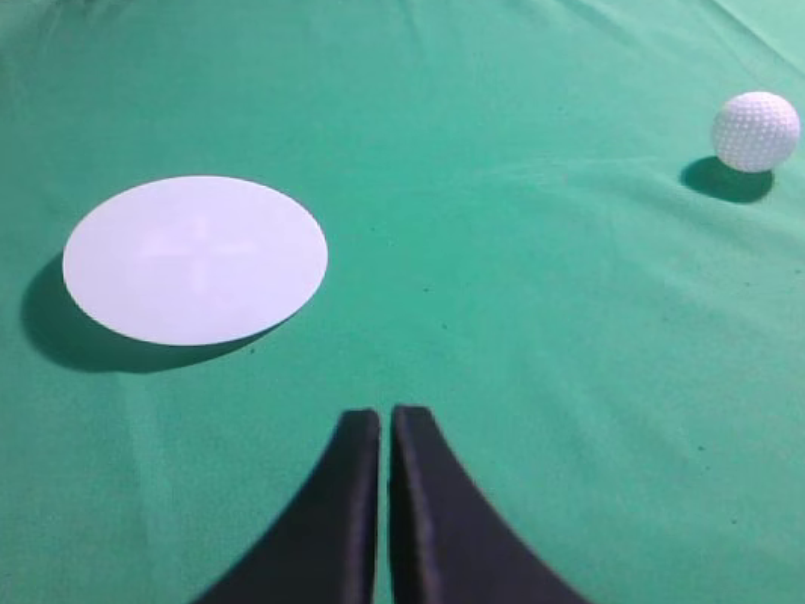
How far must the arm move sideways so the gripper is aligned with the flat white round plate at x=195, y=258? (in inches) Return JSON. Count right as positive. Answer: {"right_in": -3.4}
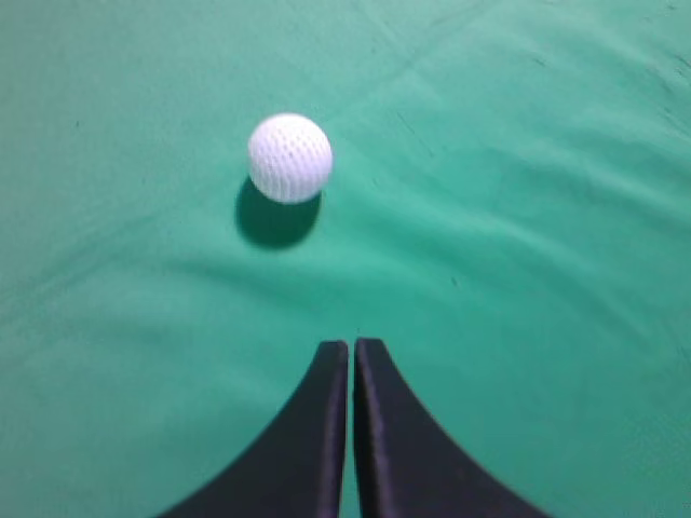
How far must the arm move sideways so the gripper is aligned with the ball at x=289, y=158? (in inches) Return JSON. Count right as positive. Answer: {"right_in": -1.1}
